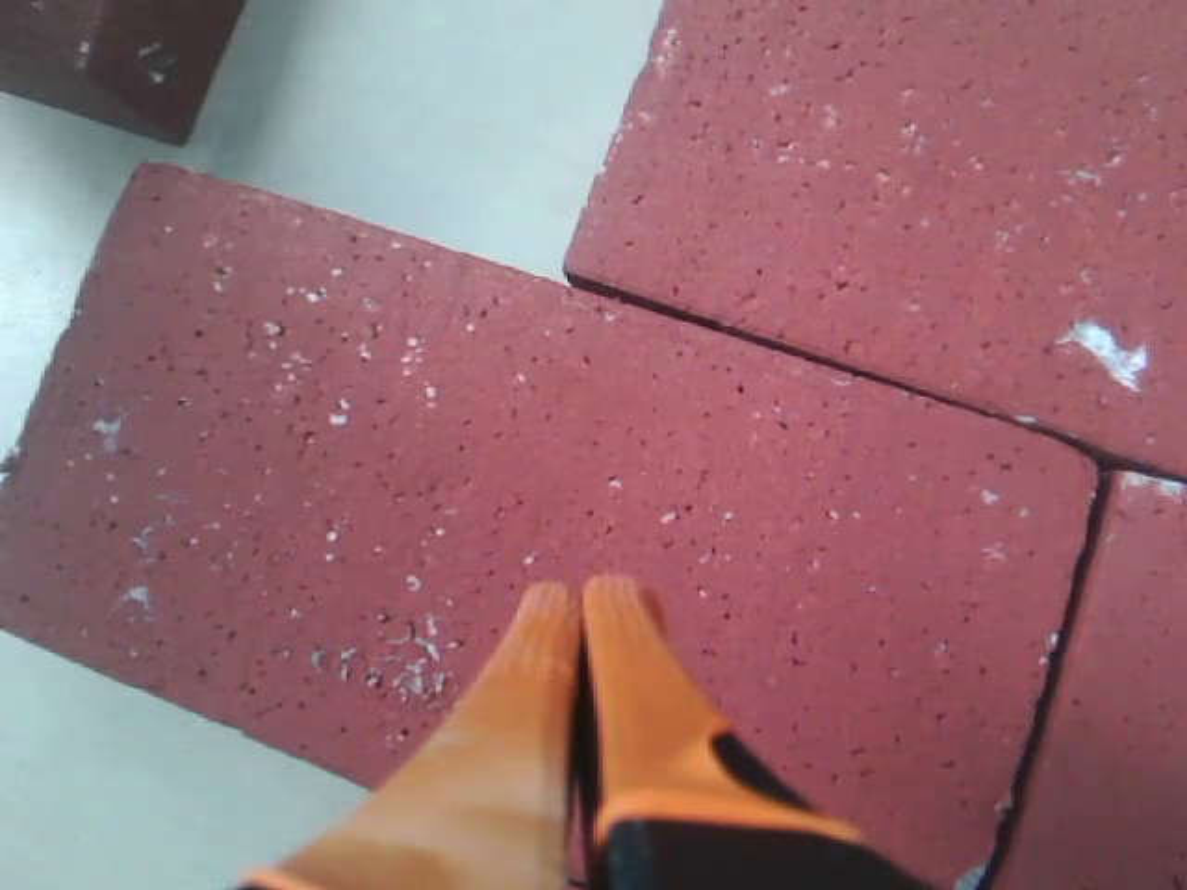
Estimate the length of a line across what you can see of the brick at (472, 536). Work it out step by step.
True size ~ 23.2 cm
Edge pixels: (36, 401), (1032, 710)
Size in pixels = sqrt((1032 - 36)**2 + (710 - 401)**2) = 1043 px
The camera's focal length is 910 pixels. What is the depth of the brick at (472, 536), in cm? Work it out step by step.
Depth = focal length * true size / size in pixels = 910 * 23.2 / 1043 = 20.2 cm
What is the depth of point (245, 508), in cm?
21.1
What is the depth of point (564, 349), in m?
0.208
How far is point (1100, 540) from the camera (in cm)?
18.7
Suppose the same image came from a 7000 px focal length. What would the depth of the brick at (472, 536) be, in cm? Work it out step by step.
Depth = focal length * true size / size in pixels = 7000 * 23.2 / 1043 = 155.7 cm
